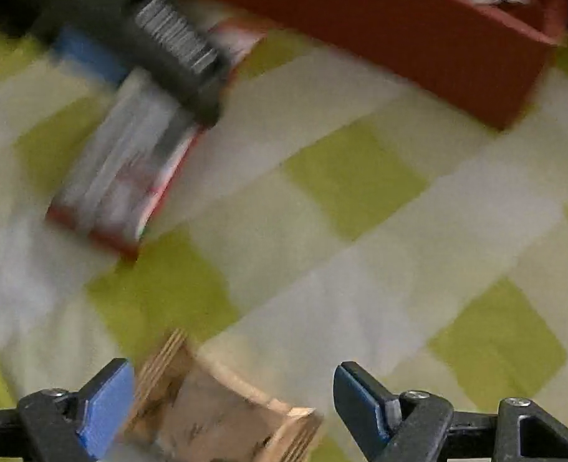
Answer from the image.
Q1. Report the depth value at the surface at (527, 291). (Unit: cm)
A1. 20.0 centimeters

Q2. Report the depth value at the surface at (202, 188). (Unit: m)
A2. 0.220 meters

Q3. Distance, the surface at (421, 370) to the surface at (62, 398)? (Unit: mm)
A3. 146 millimeters

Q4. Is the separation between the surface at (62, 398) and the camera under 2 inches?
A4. nope

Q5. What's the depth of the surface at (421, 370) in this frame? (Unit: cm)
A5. 18.5 centimeters

